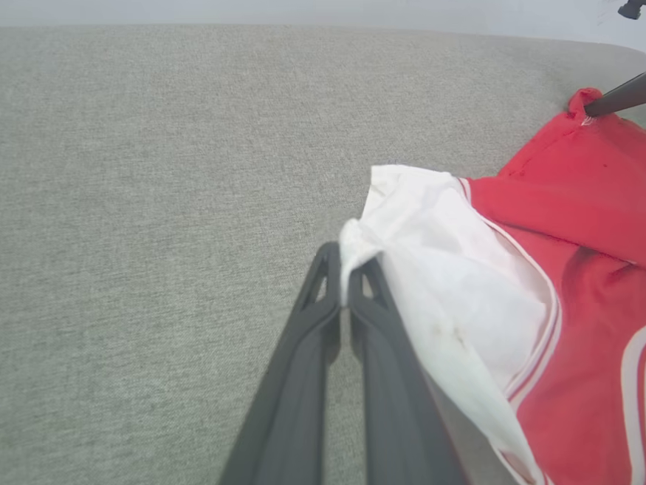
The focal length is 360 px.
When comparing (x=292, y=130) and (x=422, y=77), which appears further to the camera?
(x=422, y=77)

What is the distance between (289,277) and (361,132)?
131 mm

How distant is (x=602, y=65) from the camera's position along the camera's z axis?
1.348 feet

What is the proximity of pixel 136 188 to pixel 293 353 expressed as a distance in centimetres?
18.5

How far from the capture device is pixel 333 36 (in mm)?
364

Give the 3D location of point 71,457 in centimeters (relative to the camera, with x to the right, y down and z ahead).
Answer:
(-9.8, 8.4, 14.9)

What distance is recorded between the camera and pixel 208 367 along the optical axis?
17.0 centimetres

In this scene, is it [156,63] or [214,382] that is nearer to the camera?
[214,382]

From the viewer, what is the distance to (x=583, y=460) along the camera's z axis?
0.506 ft

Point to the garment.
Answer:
(628, 193)

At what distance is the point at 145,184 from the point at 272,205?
0.074 metres

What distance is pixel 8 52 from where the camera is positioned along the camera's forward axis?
0.958ft

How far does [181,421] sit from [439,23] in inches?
26.50

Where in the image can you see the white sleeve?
(422, 268)

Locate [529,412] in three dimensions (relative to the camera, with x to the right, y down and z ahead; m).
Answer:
(0.098, 0.081, 0.163)

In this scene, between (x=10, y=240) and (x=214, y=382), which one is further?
(x=10, y=240)

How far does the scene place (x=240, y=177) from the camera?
228 millimetres

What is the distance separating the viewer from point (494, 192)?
211mm

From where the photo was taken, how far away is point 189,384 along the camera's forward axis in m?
0.166
